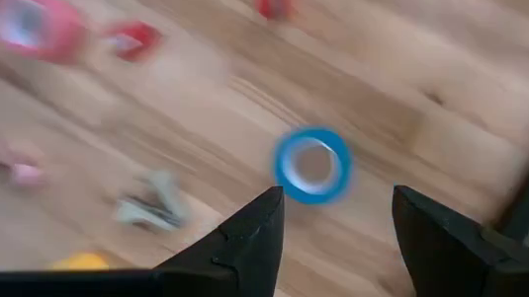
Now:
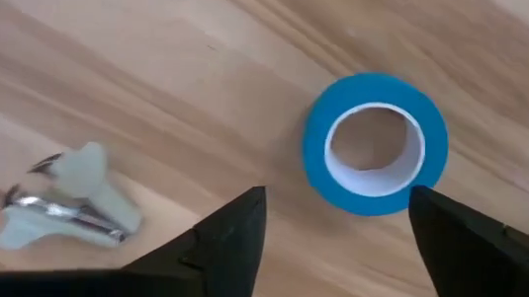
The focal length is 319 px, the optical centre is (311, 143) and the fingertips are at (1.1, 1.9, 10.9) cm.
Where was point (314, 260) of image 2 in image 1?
[295, 249]
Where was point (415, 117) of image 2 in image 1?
[335, 151]
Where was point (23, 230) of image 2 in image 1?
[128, 213]
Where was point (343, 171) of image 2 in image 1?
[301, 181]
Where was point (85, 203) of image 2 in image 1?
[160, 202]
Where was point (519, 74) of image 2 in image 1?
[394, 125]
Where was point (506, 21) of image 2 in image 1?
[382, 96]
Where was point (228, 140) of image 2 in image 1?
[239, 168]
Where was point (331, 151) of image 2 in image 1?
[295, 172]
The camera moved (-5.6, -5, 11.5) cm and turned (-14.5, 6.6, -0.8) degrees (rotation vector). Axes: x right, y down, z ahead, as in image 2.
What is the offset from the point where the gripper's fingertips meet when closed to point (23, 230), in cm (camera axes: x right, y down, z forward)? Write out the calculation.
In image 1: (128, 213)
Lens distortion: small
Corrected for the turn = (128, 213) rotated by (14.5, -6.6, 0.8) degrees = (80, 130)
Disparity in y = 130 - 230 = -100 px
Pixels from centre = 130 - 143 = -13 px
Depth = (focal length × move down - pixels from centre × move ahead) / disparity = (319 × (-5) - (-13) × 11.5) / (-100) = (-1595 - (-149.5)) / (-100) = -1445.5 / (-100) = 14.5 cm
Right of the camera ≈ -13.3 cm
Down from the camera ≈ 4.0 cm
From the fingertips = (right, down, depth) - fingertips = (-13.3, 4.0, 14.5) - (1.1, 1.9, 10.9) = (-14.4, 2.1, 3.6) cm
Is that point where the fingertips would close? no
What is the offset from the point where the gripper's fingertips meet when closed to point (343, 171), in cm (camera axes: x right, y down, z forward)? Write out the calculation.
In image 1: (301, 181)
Lens distortion: small
Corrected for the turn = (301, 181) rotated by (14.5, -6.6, 0.8) degrees = (264, 99)
Disparity in x = 264 - 343 = -79 px
Pixels from centre = 264 - 311 = -47 px
Depth = (focal length × move right - pixels from centre × move ahead) / disparity = (319 × (-5.6) - (-47) × 11.5) / (-79) = (-1786.4 - (-540.5)) / (-79) = -1245.9 / (-79) = 15.8 cm
Right of the camera = (x - centre x) × depth / focal length = (343 - 311) × 15.8 / 319 = 1.6 cm
Down from the camera = (y - centre y) × depth / focal length = (171 - 143) × 15.8 / 319 = 1.4 cm
From the fingertips = (right, down, depth) - fingertips = (1.6, 1.4, 15.8) - (1.1, 1.9, 10.9) = (0.5, -0.5, 4.9) cm
Is that point where the fingertips would close? no
